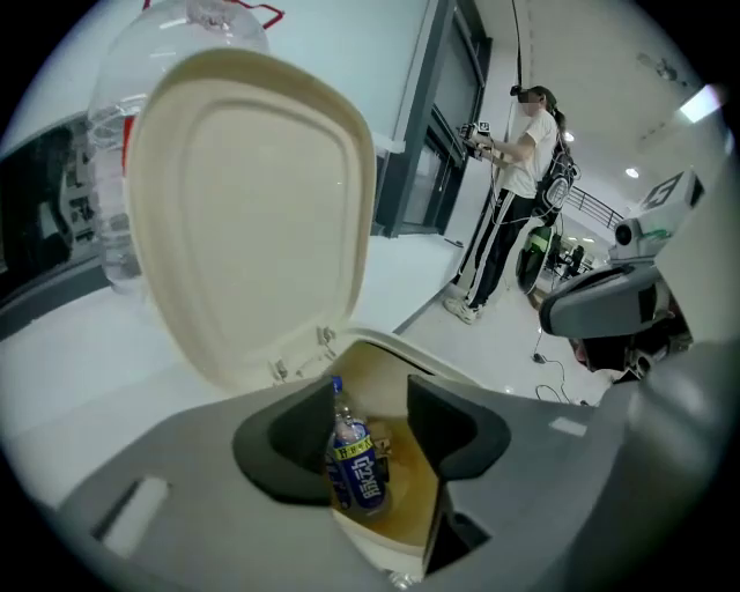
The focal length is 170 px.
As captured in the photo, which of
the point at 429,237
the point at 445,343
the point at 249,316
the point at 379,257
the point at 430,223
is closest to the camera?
the point at 249,316

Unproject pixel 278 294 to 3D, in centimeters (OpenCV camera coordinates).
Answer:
(-7.3, 0.1, 13.0)

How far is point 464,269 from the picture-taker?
145.8 centimetres

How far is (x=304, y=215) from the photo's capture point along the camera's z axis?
125 millimetres

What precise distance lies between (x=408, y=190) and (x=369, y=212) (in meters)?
0.700

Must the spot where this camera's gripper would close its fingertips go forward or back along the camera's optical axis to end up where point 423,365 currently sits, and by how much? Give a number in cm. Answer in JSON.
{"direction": "forward", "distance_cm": 9.4}

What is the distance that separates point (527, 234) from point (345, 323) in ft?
5.294

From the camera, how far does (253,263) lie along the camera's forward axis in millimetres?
104

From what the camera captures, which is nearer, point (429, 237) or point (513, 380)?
point (513, 380)

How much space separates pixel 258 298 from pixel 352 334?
132 millimetres

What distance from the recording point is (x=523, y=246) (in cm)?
109.2

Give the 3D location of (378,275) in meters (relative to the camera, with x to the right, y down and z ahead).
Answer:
(0.023, -0.043, 0.437)

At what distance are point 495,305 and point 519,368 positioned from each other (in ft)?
2.293

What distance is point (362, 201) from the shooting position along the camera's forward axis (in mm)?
171

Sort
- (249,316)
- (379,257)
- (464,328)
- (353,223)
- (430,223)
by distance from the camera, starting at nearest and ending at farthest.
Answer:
(249,316) < (353,223) < (379,257) < (464,328) < (430,223)

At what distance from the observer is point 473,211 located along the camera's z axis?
4.163ft

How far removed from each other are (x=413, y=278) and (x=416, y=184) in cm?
88.7

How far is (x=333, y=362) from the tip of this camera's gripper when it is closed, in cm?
9.9

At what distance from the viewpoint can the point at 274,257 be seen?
0.382ft

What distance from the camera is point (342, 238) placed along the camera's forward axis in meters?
0.171

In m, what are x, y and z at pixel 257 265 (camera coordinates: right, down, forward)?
(-0.077, -0.019, 0.107)

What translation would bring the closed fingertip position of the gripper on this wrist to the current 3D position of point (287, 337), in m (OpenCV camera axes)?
(-0.086, -0.011, 0.043)

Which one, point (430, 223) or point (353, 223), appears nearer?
point (353, 223)

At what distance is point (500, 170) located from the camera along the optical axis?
3.382 feet

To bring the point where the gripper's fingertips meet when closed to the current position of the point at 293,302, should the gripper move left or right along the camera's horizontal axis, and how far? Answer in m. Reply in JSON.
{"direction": "left", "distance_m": 0.076}

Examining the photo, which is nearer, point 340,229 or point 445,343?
point 340,229

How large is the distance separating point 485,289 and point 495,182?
3.107 ft
